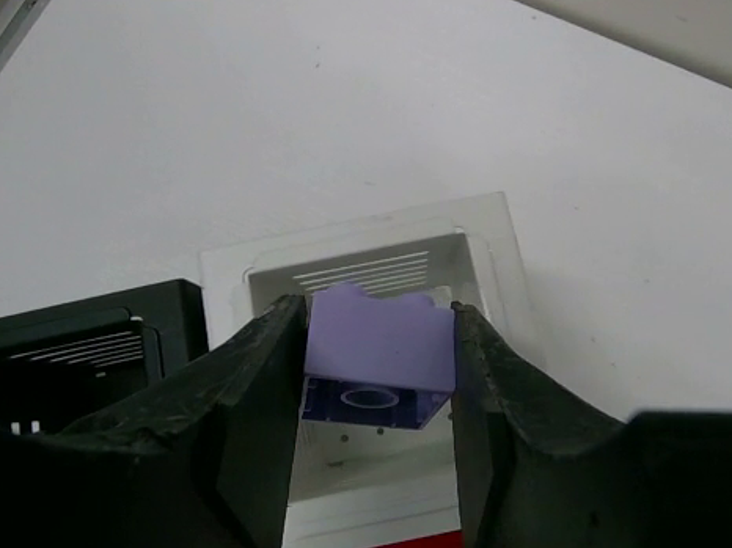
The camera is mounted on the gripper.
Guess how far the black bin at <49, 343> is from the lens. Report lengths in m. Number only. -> 0.218
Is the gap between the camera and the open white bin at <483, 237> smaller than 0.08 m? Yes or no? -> no
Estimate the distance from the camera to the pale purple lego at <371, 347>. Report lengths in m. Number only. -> 0.127
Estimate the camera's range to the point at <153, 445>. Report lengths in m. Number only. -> 0.063
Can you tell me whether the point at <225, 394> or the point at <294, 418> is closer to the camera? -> point at <225, 394>
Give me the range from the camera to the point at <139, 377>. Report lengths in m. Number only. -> 0.312
